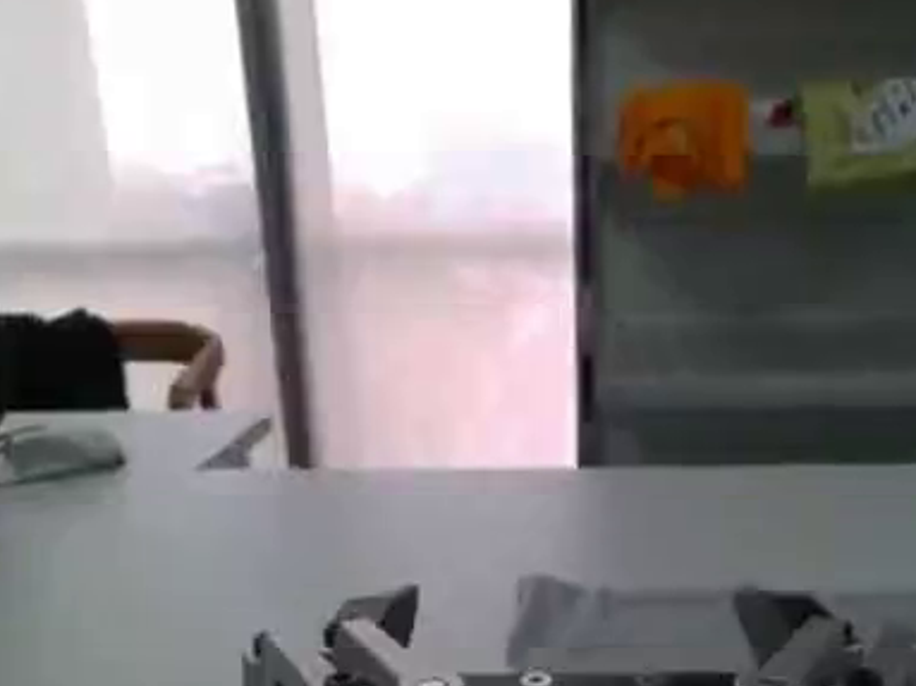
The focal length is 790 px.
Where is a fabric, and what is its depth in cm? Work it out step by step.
Position in the image: (685, 123)
Edge pixels: (620, 141), (747, 141)
Size in the image = 747 - 620 = 127 px
Physical size ≈ 17.6 cm
Depth = focal length * physical size / size in the image = 790 * 17.6 / 127 = 109.5 cm
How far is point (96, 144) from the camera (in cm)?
180.8
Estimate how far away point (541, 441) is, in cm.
183.9
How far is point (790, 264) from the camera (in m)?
1.511
